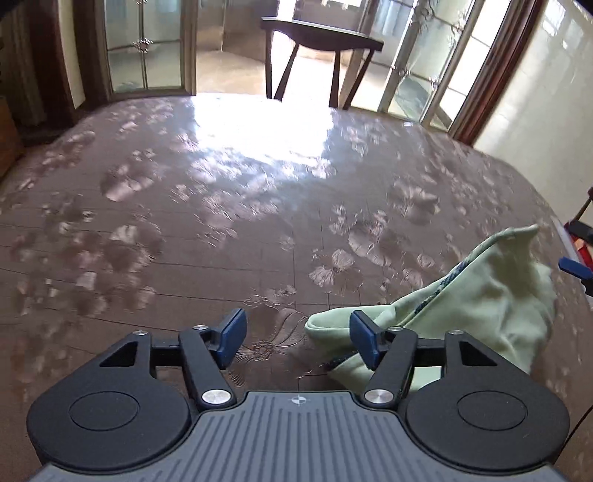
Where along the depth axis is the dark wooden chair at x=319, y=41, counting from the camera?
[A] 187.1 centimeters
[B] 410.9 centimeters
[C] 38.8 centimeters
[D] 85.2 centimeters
D
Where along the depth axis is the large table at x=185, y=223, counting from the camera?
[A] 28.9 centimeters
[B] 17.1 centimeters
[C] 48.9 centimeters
A
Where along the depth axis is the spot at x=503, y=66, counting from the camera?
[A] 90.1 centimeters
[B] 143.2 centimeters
B
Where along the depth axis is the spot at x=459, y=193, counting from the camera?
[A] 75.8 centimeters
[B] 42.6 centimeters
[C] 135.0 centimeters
B
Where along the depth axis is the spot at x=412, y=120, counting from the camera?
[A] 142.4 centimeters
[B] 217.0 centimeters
B
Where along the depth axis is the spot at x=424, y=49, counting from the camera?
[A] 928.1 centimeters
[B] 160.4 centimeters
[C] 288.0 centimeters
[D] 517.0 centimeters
B
